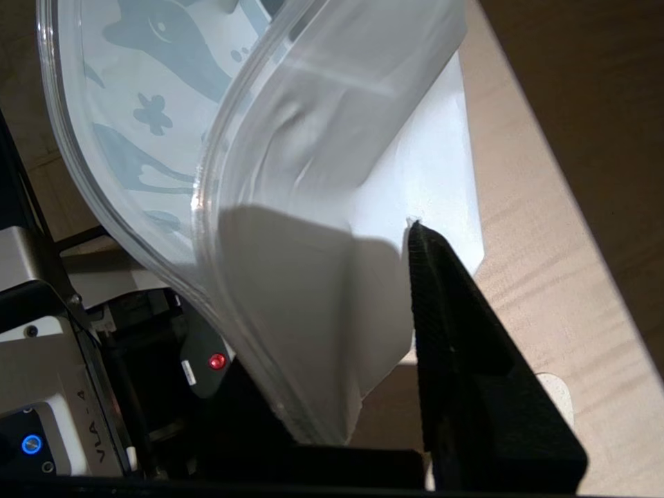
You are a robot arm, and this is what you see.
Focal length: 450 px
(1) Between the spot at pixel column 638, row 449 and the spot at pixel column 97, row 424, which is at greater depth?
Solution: The spot at pixel column 97, row 424.
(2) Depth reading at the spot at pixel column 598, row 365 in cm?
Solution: 25.2 cm.
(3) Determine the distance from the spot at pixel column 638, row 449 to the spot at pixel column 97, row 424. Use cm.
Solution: 40.2 cm.
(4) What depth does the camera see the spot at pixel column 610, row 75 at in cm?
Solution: 27.5 cm.
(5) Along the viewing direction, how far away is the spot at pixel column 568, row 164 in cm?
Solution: 27.0 cm.
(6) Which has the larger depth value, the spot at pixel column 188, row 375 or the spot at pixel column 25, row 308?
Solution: The spot at pixel column 188, row 375.
